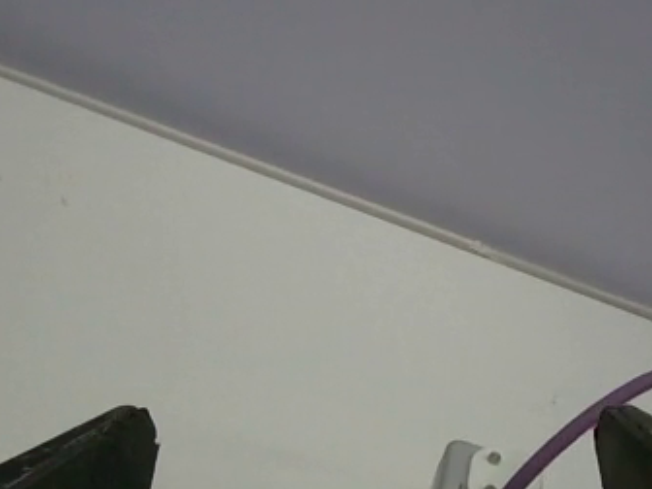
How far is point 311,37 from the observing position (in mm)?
731

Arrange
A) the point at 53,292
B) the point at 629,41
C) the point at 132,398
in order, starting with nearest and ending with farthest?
1. the point at 132,398
2. the point at 53,292
3. the point at 629,41

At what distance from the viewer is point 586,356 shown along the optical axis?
778 mm

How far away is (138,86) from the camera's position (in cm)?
76.8

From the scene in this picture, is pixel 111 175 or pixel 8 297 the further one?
pixel 111 175

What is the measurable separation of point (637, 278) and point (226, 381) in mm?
570

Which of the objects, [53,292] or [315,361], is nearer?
[53,292]

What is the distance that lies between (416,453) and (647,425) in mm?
477

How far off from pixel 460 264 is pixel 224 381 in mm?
340

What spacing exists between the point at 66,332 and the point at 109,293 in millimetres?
52

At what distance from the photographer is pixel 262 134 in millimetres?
796

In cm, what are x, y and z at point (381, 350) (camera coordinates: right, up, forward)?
(4.8, -9.2, 65.3)

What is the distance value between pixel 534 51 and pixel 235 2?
0.913ft

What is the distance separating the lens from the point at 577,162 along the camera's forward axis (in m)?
0.801

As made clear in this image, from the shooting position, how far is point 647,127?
2.529 ft

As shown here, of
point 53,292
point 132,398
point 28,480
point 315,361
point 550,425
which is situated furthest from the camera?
point 550,425

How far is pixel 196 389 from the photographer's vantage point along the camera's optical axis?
54.2 cm

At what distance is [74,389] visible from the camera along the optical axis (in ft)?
1.652

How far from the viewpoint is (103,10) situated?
724 millimetres

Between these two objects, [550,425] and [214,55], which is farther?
[214,55]

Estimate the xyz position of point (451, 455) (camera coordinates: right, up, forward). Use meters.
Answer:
(0.053, -0.090, 0.314)

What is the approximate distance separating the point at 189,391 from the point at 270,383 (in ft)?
0.211

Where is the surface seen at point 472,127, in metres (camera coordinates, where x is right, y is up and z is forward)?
(0.150, 0.118, 0.781)
